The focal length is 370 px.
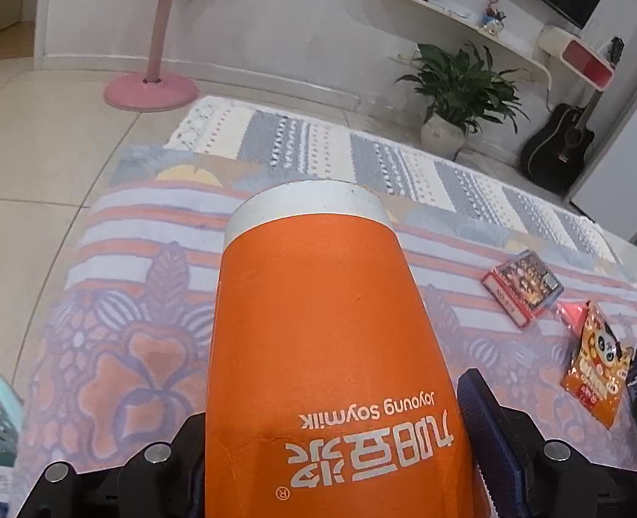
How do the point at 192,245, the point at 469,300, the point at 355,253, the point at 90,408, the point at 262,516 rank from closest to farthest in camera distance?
the point at 262,516, the point at 355,253, the point at 90,408, the point at 192,245, the point at 469,300

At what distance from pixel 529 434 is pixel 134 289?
212mm

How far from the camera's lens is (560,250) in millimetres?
434

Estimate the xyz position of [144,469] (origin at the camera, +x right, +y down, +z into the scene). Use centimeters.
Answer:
(-3.9, 4.5, 6.6)

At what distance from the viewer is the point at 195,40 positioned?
132.9cm

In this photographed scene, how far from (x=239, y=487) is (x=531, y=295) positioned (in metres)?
0.32

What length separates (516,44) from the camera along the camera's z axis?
139.8 cm

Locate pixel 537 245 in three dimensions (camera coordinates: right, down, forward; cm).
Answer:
(27.5, -2.0, 41.7)

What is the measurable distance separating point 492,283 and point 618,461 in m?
0.21

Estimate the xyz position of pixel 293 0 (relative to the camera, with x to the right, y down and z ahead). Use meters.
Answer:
(-0.132, -1.051, 1.258)

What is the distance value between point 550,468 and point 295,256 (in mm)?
80

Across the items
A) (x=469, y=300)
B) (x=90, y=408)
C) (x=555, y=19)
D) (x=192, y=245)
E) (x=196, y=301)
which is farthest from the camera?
(x=555, y=19)

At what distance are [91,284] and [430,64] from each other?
1.48 m

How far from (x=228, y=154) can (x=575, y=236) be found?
53.2 centimetres

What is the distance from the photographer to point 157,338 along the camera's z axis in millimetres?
191

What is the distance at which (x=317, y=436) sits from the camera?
7.1cm

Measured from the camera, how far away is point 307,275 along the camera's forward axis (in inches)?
3.68

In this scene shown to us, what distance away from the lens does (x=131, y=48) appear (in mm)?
1301

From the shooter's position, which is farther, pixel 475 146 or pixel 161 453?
pixel 475 146

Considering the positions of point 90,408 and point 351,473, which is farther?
point 90,408

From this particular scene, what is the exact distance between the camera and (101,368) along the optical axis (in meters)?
0.17

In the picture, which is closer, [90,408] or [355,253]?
[355,253]

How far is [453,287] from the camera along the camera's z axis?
300mm
